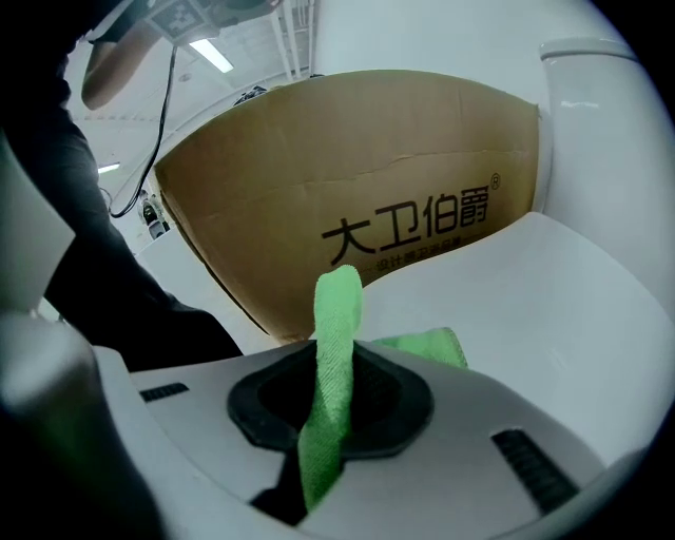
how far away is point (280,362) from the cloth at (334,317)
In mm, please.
42
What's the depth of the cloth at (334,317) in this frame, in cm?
9.8
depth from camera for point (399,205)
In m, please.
0.228
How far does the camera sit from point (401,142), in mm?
178
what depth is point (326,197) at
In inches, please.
8.3
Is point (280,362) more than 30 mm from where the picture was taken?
yes
